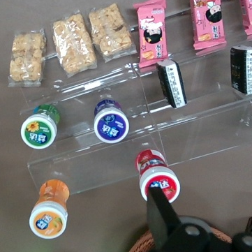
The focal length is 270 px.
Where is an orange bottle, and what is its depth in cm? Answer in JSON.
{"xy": [49, 209], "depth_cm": 38.7}
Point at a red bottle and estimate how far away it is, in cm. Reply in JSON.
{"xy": [160, 181], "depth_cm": 37.7}
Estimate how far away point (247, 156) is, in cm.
60.8
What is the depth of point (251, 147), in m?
0.603
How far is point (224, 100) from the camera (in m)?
0.574
